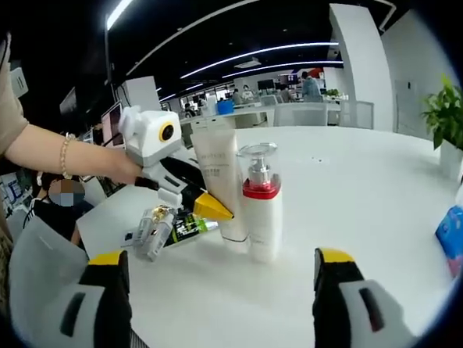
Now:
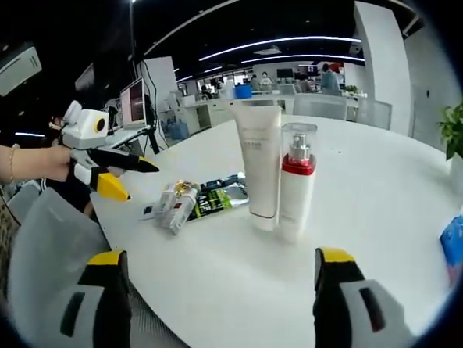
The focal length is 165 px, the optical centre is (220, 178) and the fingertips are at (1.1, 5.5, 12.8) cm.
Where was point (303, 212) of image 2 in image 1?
[273, 233]
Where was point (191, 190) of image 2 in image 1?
[168, 215]
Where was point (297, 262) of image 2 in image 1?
[273, 283]
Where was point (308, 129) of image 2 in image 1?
[267, 150]
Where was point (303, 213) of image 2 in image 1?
[273, 235]
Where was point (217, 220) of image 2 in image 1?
[194, 244]
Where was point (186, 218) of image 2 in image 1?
[162, 244]
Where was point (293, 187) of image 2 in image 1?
[258, 211]
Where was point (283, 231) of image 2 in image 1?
[256, 254]
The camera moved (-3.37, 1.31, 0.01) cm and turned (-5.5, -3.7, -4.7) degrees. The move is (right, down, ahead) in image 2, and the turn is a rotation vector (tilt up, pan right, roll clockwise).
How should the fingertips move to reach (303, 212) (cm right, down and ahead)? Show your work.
Match in image 1: (273, 233)
Lens distortion: too large to triangulate
Depth by eye ≈ 18.5 cm
Right of the camera ≈ 10.3 cm
Down from the camera ≈ 4.2 cm
Offset = (right, down, depth) − fingertips = (10.3, 4.2, 18.5) − (1.1, 5.5, 12.8) = (9.2, -1.3, 5.7) cm
Would closing now pinch that exact spot? no
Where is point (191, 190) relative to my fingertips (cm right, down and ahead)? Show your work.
Match in image 1: (168, 215)
Lens distortion: too large to triangulate
Depth by eye ≈ 35.1 cm
Right of the camera = (x − centre x) × depth ÷ focal length = (191 − 220) × 35.1 ÷ 165 = -6.2 cm
Down from the camera = (y − centre y) × depth ÷ focal length = (190 − 178) × 35.1 ÷ 165 = 2.6 cm
Offset = (right, down, depth) − fingertips = (-6.2, 2.6, 35.1) − (1.1, 5.5, 12.8) = (-7.3, -2.9, 22.3) cm
Would closing now pinch that exact spot? no
